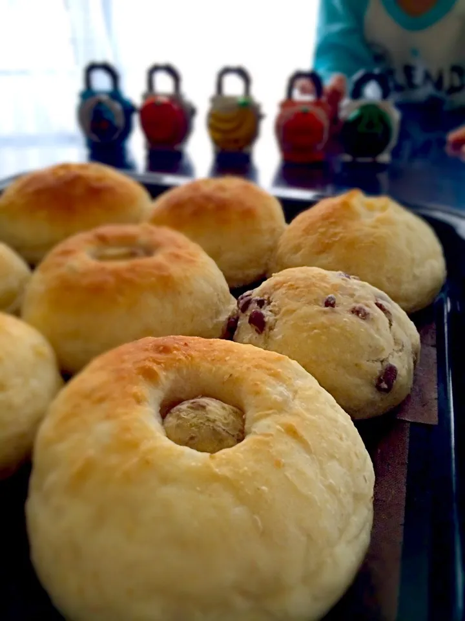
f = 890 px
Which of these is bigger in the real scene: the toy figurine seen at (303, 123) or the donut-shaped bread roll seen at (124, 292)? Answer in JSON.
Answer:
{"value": "donut-shaped bread roll"}
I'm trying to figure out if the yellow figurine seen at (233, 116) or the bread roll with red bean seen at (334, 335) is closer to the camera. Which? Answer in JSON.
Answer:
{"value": "bread roll with red bean"}
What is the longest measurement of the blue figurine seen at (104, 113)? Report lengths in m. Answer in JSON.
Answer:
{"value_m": 0.073}
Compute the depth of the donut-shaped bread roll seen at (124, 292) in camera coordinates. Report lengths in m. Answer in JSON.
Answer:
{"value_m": 0.407}
